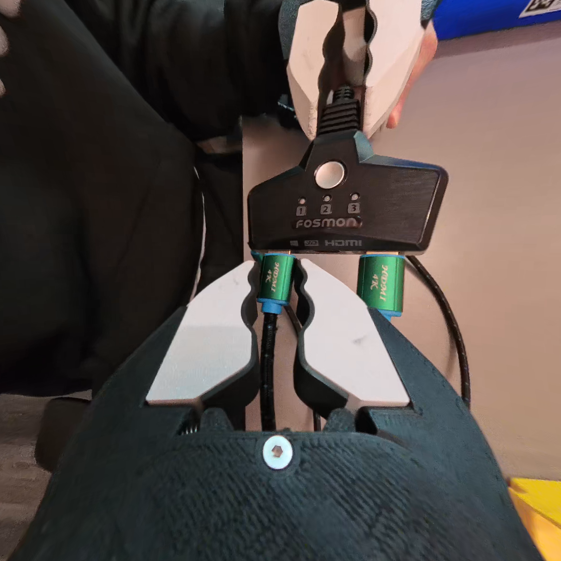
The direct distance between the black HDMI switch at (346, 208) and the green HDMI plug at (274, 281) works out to 4.9 centimetres.
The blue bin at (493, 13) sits 26.3 centimetres from the camera.
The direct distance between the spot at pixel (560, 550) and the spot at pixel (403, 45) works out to 35.0 centimetres.
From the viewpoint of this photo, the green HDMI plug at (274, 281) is 12.7 centimetres away.
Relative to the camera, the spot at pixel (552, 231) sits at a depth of 25.5 centimetres.
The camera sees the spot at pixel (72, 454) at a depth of 5.2 centimetres.
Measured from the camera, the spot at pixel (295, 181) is 12.8 centimetres away.
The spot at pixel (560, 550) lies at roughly 18.3 centimetres from the camera.
